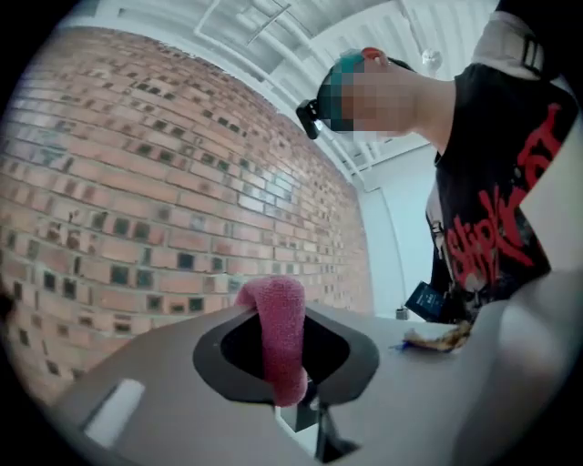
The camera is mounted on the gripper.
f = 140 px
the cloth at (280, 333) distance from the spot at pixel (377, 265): 1856 mm
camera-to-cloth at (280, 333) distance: 77 mm
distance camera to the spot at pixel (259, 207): 567 mm
